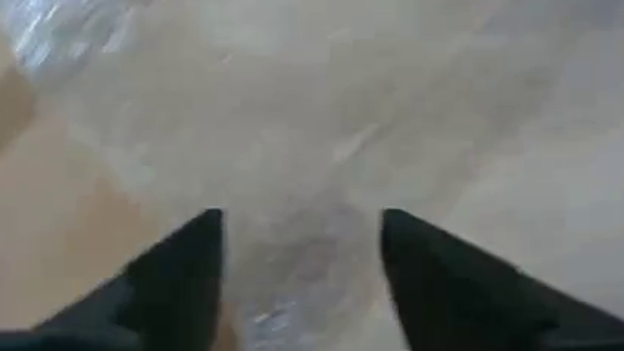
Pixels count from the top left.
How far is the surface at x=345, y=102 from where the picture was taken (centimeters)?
16.6 centimeters
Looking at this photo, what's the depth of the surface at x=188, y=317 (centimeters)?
7.4 centimeters
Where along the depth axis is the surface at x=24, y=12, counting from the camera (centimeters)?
13.7 centimeters
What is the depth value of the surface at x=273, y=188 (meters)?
0.164 meters
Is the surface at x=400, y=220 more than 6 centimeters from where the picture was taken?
yes
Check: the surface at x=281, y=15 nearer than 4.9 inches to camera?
no
